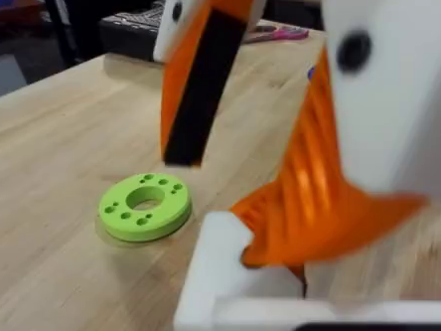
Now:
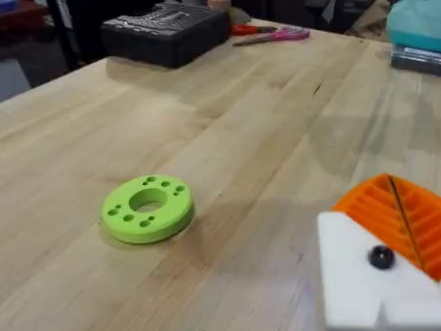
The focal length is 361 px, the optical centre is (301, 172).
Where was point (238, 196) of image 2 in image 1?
[236, 194]
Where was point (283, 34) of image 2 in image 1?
[282, 33]
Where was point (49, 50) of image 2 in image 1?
[46, 46]
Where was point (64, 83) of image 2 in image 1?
[61, 80]
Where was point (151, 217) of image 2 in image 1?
[148, 215]
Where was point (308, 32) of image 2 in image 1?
[307, 32]
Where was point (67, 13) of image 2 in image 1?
[64, 9]
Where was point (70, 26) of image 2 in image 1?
[67, 22]
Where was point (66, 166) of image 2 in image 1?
[62, 163]
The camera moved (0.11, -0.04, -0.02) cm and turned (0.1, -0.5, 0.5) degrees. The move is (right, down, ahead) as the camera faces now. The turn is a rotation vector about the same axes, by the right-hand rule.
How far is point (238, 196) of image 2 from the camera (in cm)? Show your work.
Same point in image 1: (236, 194)
Lens distortion: small
Without the rotation = (236, 194) rotated by (-0.1, 0.5, -0.5) degrees = (239, 195)
Parallax in x = 239 - 238 = 1 px, too small to triangulate
Depth by eye ≈ 42.2 cm
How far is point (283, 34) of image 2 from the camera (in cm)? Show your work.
Same point in image 1: (282, 33)
Lens distortion: small
Without the rotation = (282, 33) rotated by (-0.1, 0.5, -0.5) degrees = (284, 34)
Parallax in x = 284 - 283 = 1 px, too small to triangulate
Depth by eye ≈ 85.7 cm
